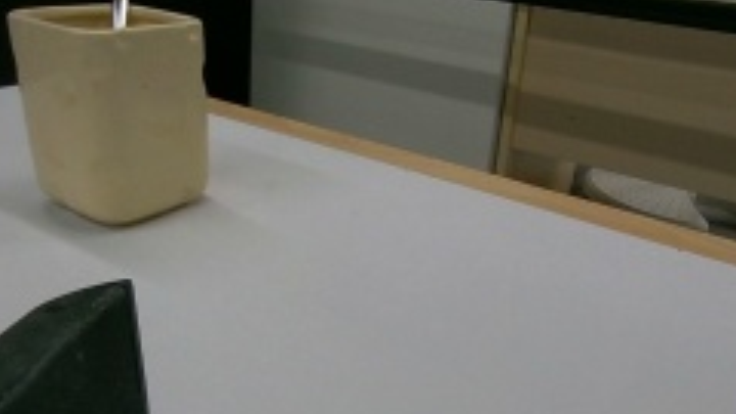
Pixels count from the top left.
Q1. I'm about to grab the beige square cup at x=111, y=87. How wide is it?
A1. 4 inches

